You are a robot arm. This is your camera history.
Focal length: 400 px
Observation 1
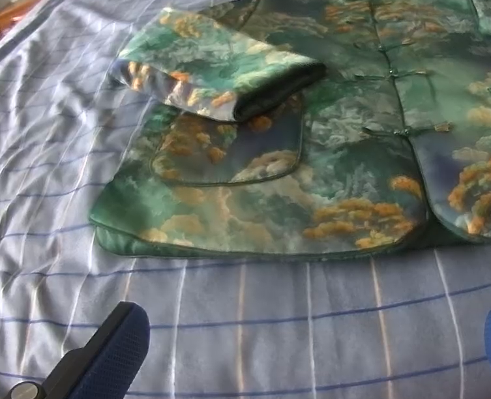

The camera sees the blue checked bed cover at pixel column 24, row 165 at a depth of 477 mm.
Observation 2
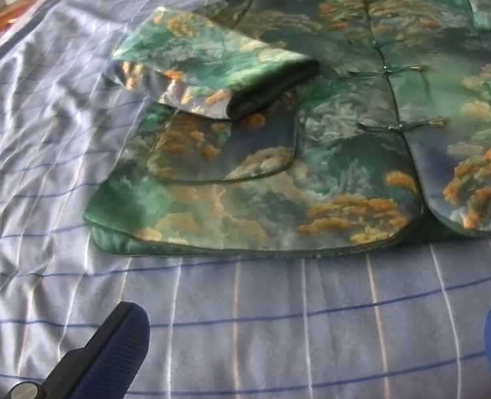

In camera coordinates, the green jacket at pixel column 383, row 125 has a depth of 355 mm.
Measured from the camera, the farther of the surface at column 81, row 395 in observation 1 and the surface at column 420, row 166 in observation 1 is the surface at column 420, row 166 in observation 1.
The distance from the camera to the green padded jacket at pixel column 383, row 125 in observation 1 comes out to 361 mm.
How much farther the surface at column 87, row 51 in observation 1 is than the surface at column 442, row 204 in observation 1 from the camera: 406 mm.
